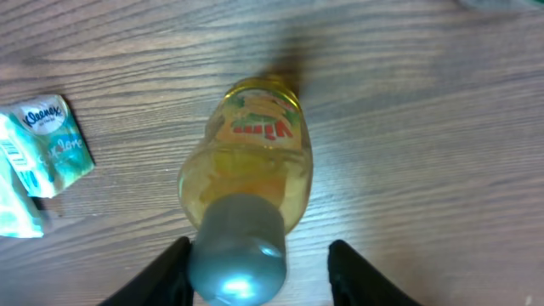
[request] Suppose someone mistakenly exchanged the positions of the barcode and the bottle near 248,166. Would the bottle near 248,166 end up on the left or right of the barcode from this camera's view?
[reply] left
[request] Would swinging the camera right bring the green packet near 42,144 closer to the middle of the image?
[reply] no
[request] If the green packet near 42,144 were nudged slightly leftward in the image, would it get farther sideways from the bottle near 248,166?
[reply] yes
[request] From the camera's view, if a tape measure were pulled out from the barcode to reach the gripper, which way would it extend, left or right?
[reply] right
[request] If a lamp at the camera lit two equally pale objects, which would get less light, the bottle near 248,166 or the green packet near 42,144?
[reply] the green packet
